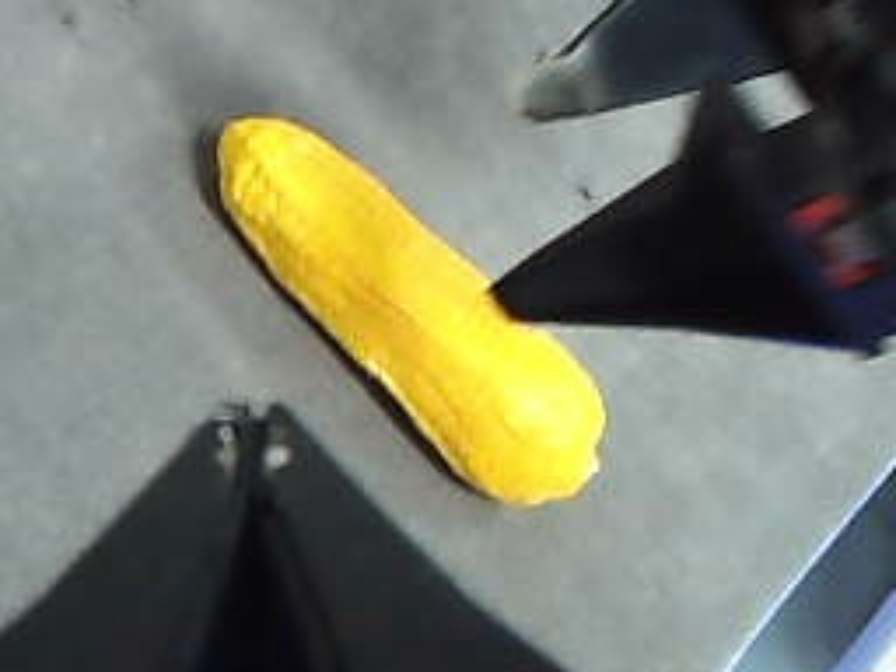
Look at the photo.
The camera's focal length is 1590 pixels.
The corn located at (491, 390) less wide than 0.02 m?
no
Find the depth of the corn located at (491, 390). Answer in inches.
~16.3 in
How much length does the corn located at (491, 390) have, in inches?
~5.3 in
